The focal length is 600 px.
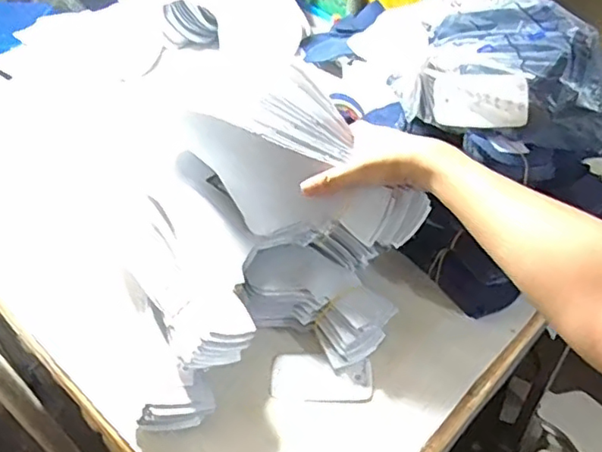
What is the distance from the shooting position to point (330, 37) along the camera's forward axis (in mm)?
1019

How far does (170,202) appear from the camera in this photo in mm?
692

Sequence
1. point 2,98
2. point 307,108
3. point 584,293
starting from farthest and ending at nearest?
point 2,98 → point 307,108 → point 584,293

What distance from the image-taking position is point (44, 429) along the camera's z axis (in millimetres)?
664

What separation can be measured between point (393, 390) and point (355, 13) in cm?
72.6

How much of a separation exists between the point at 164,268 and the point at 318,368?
0.196 meters

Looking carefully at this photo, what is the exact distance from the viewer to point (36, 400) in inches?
25.38

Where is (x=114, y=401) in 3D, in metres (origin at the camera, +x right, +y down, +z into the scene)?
(-0.183, 0.172, 0.586)

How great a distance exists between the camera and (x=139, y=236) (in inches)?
26.76

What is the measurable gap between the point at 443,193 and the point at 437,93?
167mm

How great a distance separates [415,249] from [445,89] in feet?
0.629

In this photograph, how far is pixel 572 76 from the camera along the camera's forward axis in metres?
0.574

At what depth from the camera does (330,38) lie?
3.344ft

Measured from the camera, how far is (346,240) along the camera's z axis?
67.8 centimetres

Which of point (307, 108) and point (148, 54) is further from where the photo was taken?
point (148, 54)

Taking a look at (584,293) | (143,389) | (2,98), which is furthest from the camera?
(2,98)

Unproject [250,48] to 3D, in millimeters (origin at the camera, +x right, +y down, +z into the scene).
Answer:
(-87, -305, 1026)

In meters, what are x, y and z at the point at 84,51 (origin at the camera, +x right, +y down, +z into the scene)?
(-0.381, -0.306, 1.050)

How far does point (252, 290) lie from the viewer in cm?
64.6

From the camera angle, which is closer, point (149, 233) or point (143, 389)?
point (143, 389)

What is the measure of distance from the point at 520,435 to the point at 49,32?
1375mm

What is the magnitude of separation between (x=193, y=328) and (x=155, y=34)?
679mm
